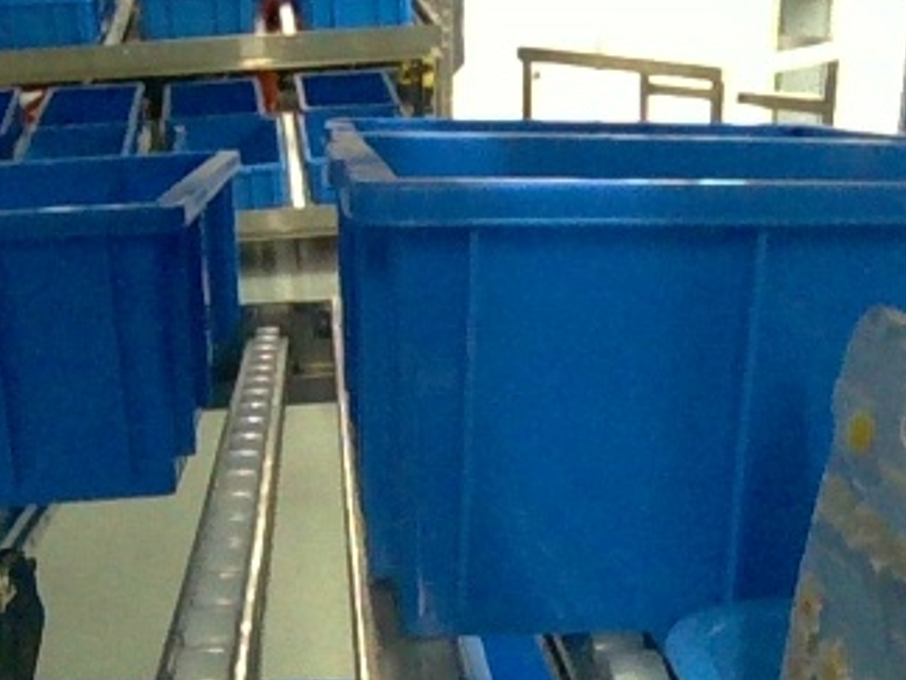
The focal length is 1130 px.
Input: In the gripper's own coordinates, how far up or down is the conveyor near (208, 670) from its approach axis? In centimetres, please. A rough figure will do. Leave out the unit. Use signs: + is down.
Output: 29
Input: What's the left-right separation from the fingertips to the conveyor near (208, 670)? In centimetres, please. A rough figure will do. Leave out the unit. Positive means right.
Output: -9
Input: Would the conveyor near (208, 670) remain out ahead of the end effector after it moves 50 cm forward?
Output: No.
